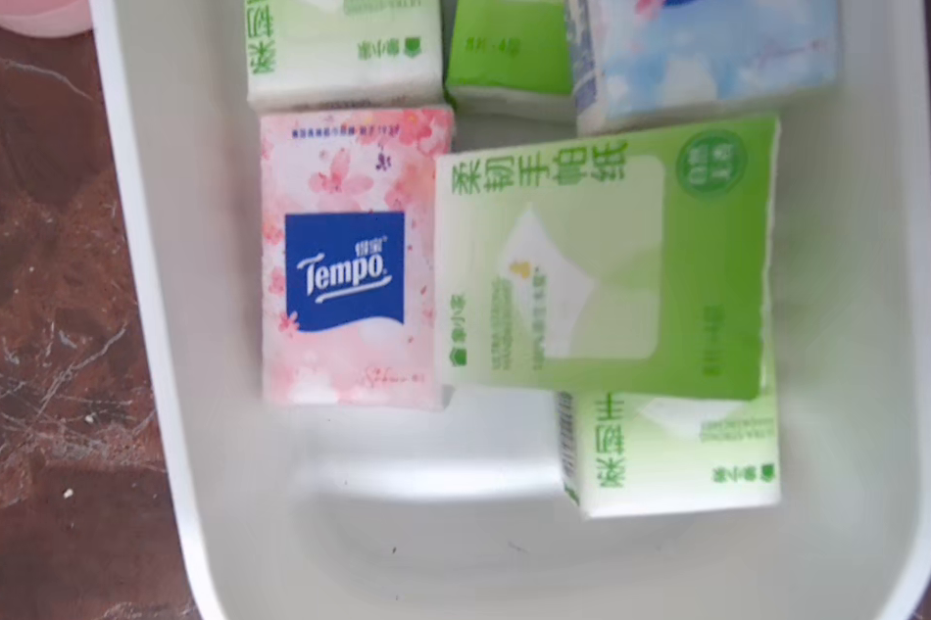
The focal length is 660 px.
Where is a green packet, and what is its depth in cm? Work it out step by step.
Pixel: (605, 240)
Edge pixels: (436, 245), (767, 258)
Span in the image = √((767 - 436)² + (258 - 245)²) = 331 px
Actual span ≈ 7.1 cm
Depth = focal length · actual span / span in the image = 660 · 7.1 / 331 = 14.2 cm
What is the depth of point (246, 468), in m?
0.180
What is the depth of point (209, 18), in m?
0.180
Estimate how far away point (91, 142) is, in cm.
21.2
